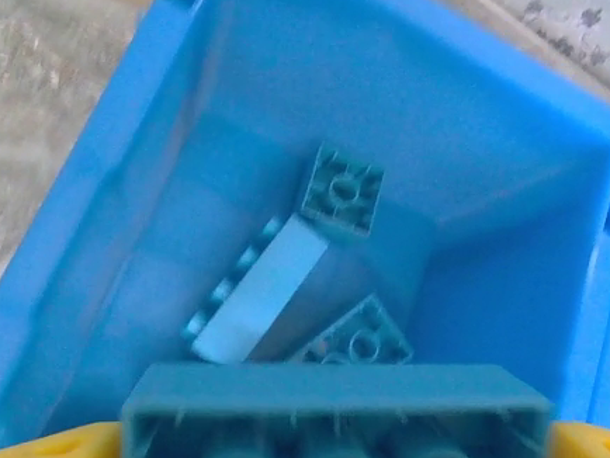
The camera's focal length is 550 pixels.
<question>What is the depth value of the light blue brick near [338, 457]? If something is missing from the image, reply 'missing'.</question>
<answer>around 3.1 inches</answer>
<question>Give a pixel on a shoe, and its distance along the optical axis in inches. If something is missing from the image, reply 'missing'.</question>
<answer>missing</answer>
